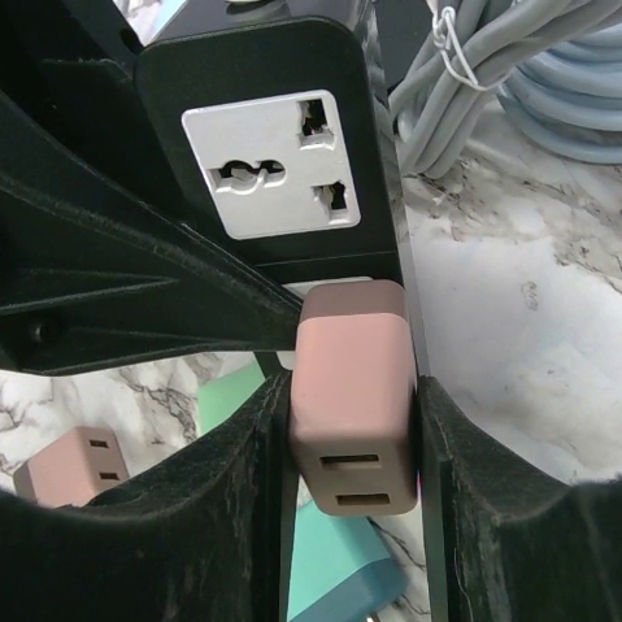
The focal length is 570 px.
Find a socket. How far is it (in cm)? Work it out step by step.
Location: (266, 142)
Edge pixels: (203, 177), (347, 156)
Size in pixels = sqrt((347 - 203)^2 + (177 - 156)^2) = 146 px
Actual size: about 3.3 cm
Distance = focal length * actual size / size in pixels = 570 * 3.3 / 146 = 12.9 cm
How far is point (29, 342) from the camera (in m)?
0.15
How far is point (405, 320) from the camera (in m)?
0.13
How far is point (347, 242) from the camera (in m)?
0.14
